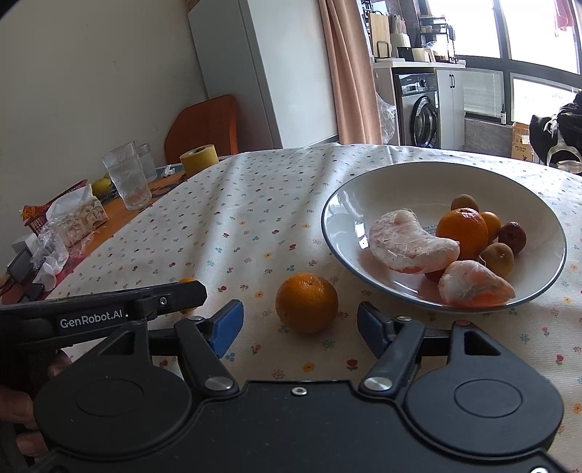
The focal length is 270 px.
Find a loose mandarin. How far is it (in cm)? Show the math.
Location: (306, 303)
Endpoints: (275, 301), (338, 307)
Apparent size = √((338 − 275)² + (307 − 301)²) = 63 px
Physical size ≈ 3.9 cm
Distance = focal length × physical size ÷ apparent size = 270 × 3.9 ÷ 63 = 16.7 cm
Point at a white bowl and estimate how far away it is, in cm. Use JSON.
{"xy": [442, 174], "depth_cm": 25.6}
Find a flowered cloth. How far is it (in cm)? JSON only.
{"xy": [255, 204], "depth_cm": 34.7}
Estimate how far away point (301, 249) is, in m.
0.24
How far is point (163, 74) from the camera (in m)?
1.03
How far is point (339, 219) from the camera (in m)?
0.22
